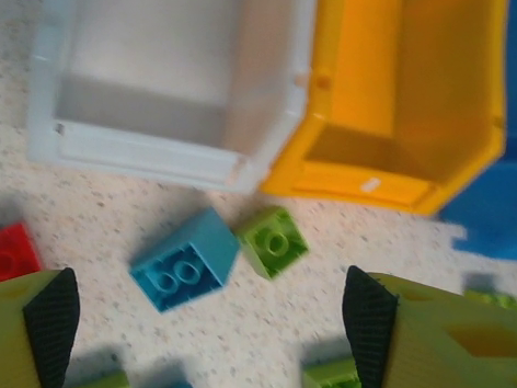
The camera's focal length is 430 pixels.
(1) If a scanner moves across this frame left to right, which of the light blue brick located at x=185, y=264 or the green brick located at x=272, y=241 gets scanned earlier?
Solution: The light blue brick.
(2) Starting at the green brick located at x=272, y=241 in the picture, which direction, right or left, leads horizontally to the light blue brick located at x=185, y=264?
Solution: Left.
